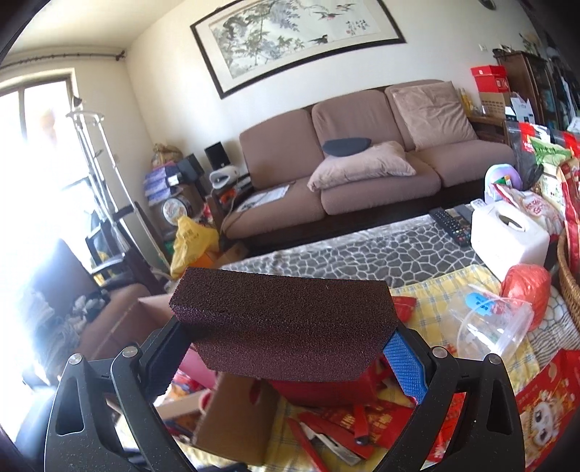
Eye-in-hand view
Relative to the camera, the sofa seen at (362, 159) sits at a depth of 98 centimetres.
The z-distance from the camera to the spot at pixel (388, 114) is 132 centimetres.
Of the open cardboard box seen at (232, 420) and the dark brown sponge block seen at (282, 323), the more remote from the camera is the open cardboard box.
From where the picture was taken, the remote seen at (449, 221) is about 47 centimetres away.
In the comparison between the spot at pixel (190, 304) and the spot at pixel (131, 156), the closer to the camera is the spot at pixel (190, 304).
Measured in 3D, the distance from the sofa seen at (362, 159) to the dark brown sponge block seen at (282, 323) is 106 centimetres.
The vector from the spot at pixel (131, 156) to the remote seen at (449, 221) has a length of 231 centimetres.
